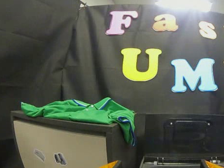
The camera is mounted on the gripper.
Depth to the spot at (161,40), please. Report lengths in meters.
1.247 meters

Please compute the straight-line distance between the spot at (161,40) and the flat-topped cabinet at pixel (64,152). Report lengths in meters.
1.192 meters

Tell me the distance between the spot at (121,98) and the spot at (173,49). Report lengths in meters.
0.605 meters

Estimate how far from the lens the spot at (173,40) is. Report lengths in meters.
1.217 meters

Not the pixel distance, the real one: how far is the spot at (49,147) from the spot at (162,120) (meters)?
0.410 meters

Estimate how far from the lens the spot at (104,60) is. Report lengths in meters.
1.261 meters

i need the depth for the spot at (173,49)
Report lengths in meters.
1.193 meters

